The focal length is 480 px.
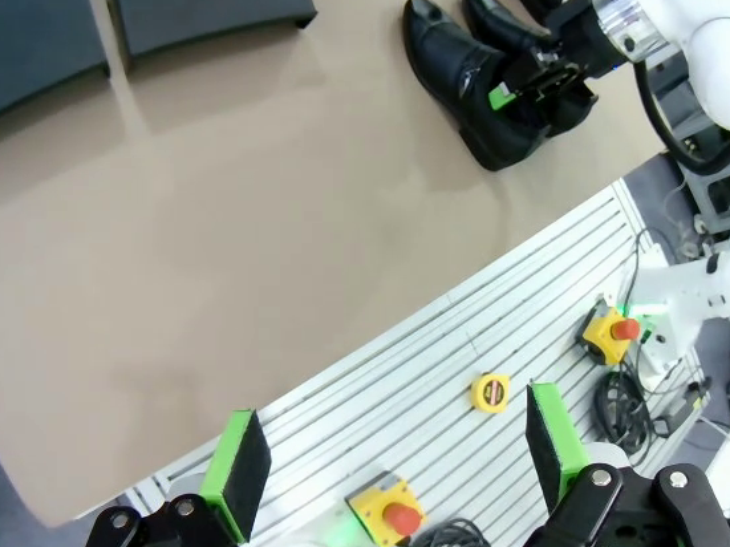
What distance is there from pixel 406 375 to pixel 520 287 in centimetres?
25.4

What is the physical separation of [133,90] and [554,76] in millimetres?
471

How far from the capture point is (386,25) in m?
0.599

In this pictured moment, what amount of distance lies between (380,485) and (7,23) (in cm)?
69.5

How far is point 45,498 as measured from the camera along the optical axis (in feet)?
1.183

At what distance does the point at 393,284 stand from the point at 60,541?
1297 millimetres

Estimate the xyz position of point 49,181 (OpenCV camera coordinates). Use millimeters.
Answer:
(-322, -93, 414)

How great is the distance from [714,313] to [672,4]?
573 mm

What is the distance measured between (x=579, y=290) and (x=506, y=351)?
8.12 inches

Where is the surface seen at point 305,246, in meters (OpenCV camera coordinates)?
(-0.062, -0.029, 0.506)

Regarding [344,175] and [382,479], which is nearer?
[344,175]

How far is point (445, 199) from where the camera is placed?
58.2 cm

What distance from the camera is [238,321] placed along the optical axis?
46.7 centimetres

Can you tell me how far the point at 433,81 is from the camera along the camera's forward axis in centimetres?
58.0

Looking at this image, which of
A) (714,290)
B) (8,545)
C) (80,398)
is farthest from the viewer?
(8,545)

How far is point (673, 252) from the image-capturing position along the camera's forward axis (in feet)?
7.301

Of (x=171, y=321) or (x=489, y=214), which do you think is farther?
(x=489, y=214)

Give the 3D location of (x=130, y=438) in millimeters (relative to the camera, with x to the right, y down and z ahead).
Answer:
(-225, 157, 407)

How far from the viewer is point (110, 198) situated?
0.437 meters

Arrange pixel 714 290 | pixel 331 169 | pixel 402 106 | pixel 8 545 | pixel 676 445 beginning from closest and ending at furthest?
pixel 331 169
pixel 402 106
pixel 714 290
pixel 676 445
pixel 8 545

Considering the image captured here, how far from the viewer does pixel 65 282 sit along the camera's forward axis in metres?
0.408

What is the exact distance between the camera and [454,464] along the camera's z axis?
0.675 metres

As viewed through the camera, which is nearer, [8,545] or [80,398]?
[80,398]
